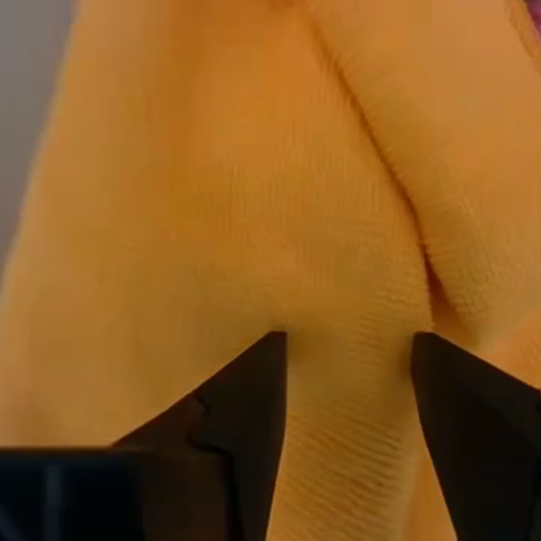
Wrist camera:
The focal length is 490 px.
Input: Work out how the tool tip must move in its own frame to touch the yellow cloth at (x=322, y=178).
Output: left: 9 mm, up: 39 mm, forward: 12 mm
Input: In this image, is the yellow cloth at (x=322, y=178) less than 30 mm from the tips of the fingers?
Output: no
